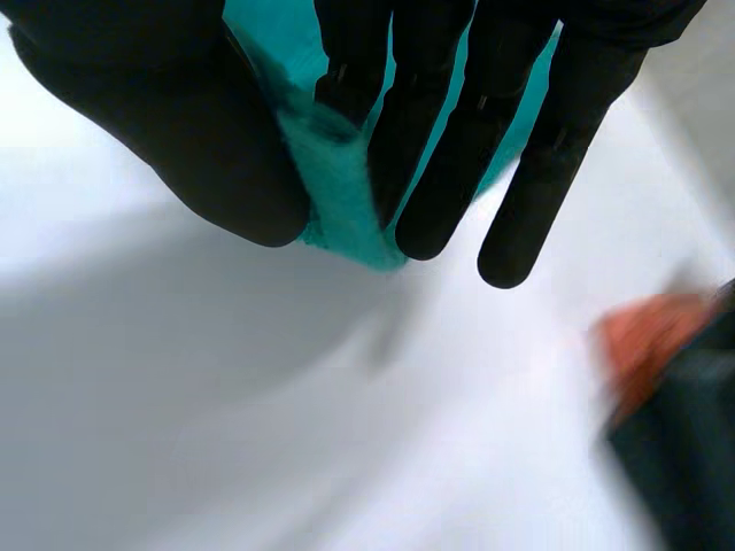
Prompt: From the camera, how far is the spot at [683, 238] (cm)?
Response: Roughly 44.8 centimetres

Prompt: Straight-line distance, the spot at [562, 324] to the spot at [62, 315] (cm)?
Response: Roughly 25.6 centimetres

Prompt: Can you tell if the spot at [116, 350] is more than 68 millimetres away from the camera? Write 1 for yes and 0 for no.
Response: 1

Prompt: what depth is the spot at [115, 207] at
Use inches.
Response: Roughly 6.6 inches

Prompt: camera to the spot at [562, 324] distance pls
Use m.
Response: Roughly 0.276 metres

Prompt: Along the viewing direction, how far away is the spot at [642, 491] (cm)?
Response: Roughly 23.8 centimetres

